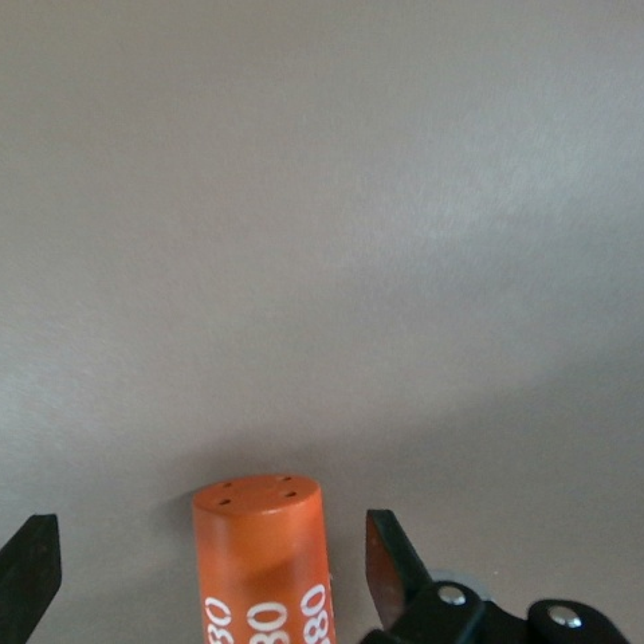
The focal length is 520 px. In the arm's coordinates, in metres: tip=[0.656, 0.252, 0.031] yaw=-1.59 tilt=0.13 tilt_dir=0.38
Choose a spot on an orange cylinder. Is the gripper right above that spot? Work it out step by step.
Orange cylinder: pixel (260, 565)
Where the gripper would land: (216, 522)
Offset right in the picture ≈ 0.014 m
Offset up in the picture ≈ -0.012 m
Picture right, in the arm's axes = (cos(yaw), sin(yaw)) = (cos(-1.59), sin(-1.59)) = (-0.019, -1.000)
Picture up, in the arm's axes = (-sin(yaw), cos(yaw)) = (1.000, -0.019)
Move = offset right × picture right + offset up × picture up = 0.014 × (-0.019, -1.000) + (-0.012) × (1.000, -0.019) = (-0.012, -0.014) m
Goal = tip + move = (0.656, 0.252) + (-0.012, -0.014) = (0.644, 0.238) m
Length of the move = √((-0.012)² + (-0.014)²) = 0.018 m
Lined up (within 0.02 m)? 0.018 < 0.02, so yes
